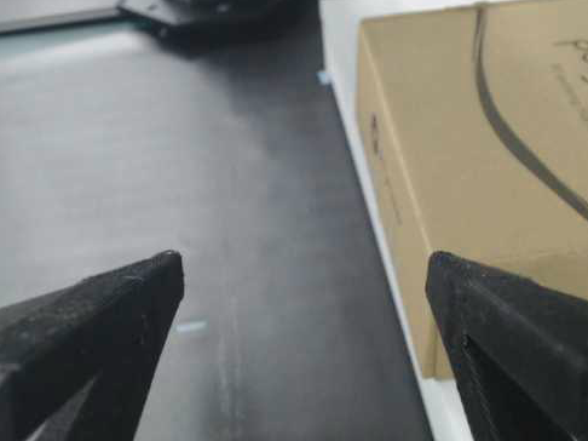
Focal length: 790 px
Comparing how far the spot at x=359, y=195 and the spot at x=438, y=130 are from the camera, the nearer is the spot at x=438, y=130.
Seen from the camera, the spot at x=142, y=104 lies further off than the spot at x=419, y=33 by about 8.2 inches.
The real-world distance between the spot at x=419, y=33 and the spot at x=320, y=385 is approximately 8.8 inches.
The straight-line distance between the spot at x=313, y=290 and the spot at x=526, y=138 is 6.8 inches.
Relative to the camera, the spot at x=526, y=138 sits at a depth of 15.7 inches.
The direct distance between the spot at x=438, y=130 and the spot at x=142, y=104 works out to 14.1 inches.
Judging by eye, the spot at x=313, y=290 is 19.9 inches from the camera.
